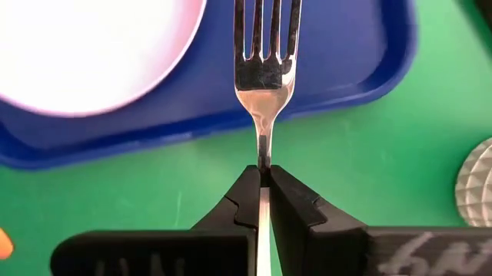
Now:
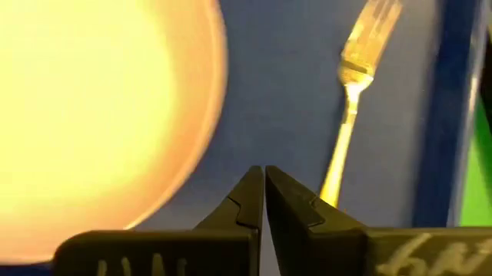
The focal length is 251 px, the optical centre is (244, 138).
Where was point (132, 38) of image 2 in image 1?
out of view
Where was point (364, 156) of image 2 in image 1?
out of view
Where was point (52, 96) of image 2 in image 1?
[96, 11]
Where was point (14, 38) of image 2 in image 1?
out of view
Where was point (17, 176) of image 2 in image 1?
[98, 75]
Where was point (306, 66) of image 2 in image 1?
out of view
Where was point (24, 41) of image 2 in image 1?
out of view
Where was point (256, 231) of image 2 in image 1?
on the gripper
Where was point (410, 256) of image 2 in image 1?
on the gripper
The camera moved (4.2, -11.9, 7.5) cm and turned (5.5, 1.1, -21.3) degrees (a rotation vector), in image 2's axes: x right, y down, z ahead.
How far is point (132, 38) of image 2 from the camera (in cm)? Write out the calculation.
Same point in image 1: out of view, so can't triangulate
Estimated depth ≈ 18.7 cm
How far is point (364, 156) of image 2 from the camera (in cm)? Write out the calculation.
Same point in image 1: out of view, so can't triangulate
Estimated depth ≈ 19.5 cm
